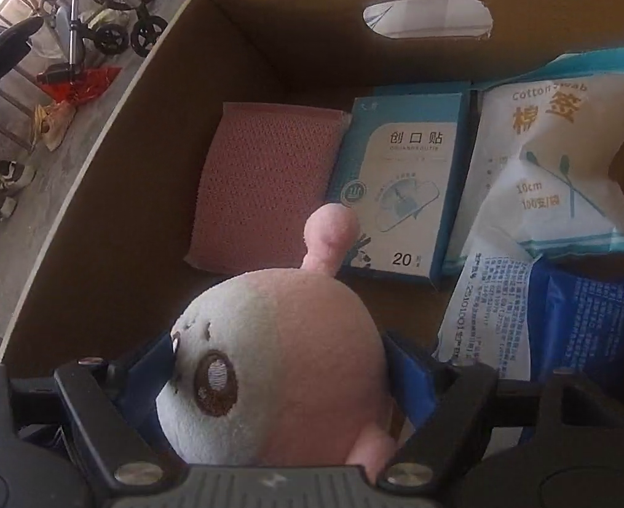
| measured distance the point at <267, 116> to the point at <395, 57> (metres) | 0.095 |
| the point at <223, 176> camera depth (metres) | 0.293 |
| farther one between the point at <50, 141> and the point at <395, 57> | point at <50, 141> |
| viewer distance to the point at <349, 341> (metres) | 0.114 |
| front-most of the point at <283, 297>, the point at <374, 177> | point at <283, 297> |
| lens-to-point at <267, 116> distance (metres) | 0.293 |
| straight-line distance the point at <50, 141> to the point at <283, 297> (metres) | 2.225 |
